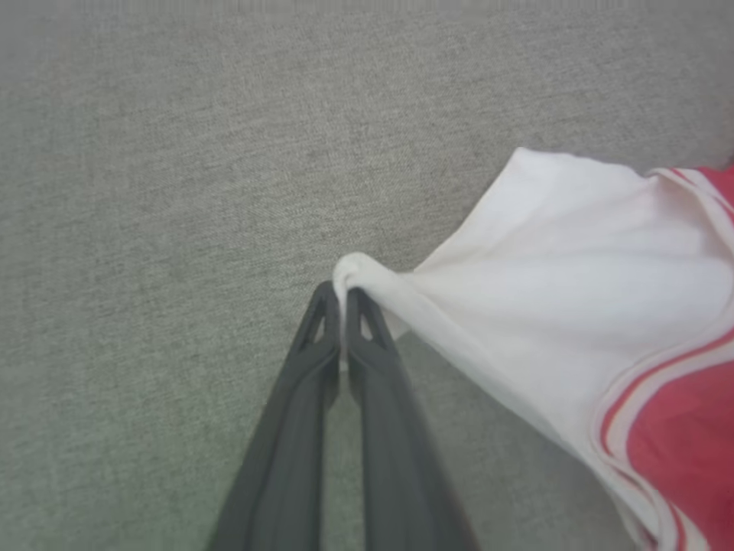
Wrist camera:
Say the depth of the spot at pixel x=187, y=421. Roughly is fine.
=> 5 inches from the camera.
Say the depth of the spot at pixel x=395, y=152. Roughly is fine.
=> 6 inches from the camera.
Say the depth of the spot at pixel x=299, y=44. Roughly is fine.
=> 7 inches from the camera.
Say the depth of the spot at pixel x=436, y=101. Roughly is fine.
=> 6 inches from the camera.
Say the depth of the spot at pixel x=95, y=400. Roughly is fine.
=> 5 inches from the camera.
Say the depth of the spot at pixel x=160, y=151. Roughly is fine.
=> 6 inches from the camera.
